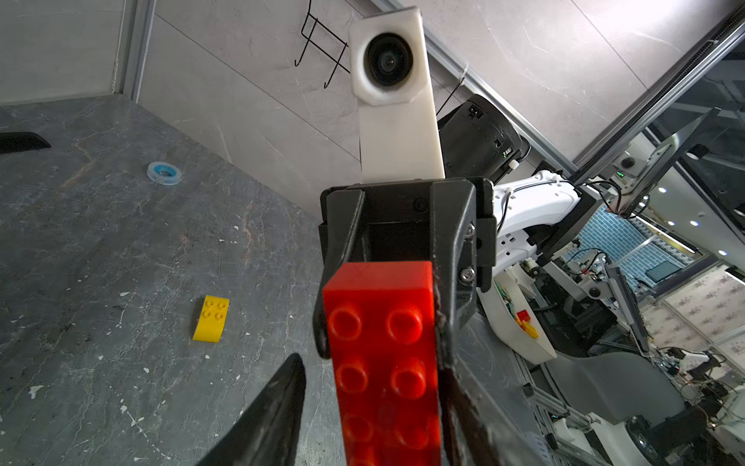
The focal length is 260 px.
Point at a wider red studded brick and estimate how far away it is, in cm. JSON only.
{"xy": [378, 299], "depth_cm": 7.1}
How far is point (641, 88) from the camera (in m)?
0.603
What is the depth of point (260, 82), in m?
0.630
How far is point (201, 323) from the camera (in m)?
0.350
